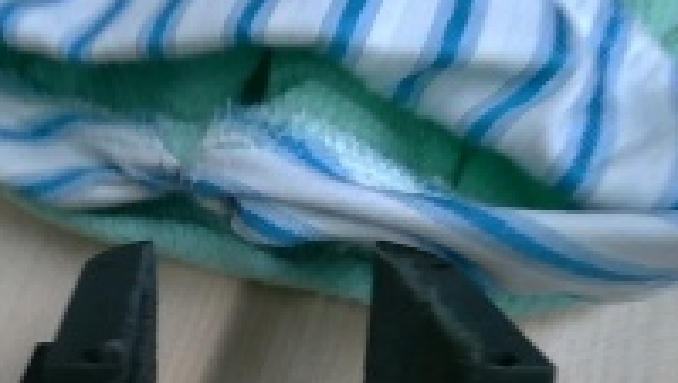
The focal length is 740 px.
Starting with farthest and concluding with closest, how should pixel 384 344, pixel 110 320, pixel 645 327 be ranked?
1. pixel 645 327
2. pixel 384 344
3. pixel 110 320

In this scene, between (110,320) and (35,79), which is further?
(35,79)

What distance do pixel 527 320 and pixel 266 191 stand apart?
7.1cm

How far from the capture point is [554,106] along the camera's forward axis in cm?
12.4

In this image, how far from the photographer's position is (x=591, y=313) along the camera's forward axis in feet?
0.496

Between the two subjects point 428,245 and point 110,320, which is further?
point 428,245

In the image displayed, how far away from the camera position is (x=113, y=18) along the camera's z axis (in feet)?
0.329

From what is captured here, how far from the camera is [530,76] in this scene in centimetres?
12.5

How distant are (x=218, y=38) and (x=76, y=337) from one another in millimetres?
45

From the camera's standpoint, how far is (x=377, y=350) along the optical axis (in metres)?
0.100

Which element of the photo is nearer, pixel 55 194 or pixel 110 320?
pixel 110 320

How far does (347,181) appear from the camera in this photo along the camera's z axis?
9.8 cm

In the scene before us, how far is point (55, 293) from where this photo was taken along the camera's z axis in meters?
0.132

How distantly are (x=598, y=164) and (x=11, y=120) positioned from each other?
0.090 meters

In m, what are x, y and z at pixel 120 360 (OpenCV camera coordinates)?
(-0.021, 0.017, 0.069)

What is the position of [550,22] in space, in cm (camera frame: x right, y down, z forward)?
(3.2, -2.6, 12.7)

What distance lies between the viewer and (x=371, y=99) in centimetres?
12.4

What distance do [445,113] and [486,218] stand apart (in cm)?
3.2

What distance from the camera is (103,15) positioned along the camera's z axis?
10.1 cm

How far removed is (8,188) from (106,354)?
4.9cm

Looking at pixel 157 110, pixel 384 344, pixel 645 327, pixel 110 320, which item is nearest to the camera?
pixel 110 320

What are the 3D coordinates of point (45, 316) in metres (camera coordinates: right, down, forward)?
(-0.055, 0.023, 0.130)

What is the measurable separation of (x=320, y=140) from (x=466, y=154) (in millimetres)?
36
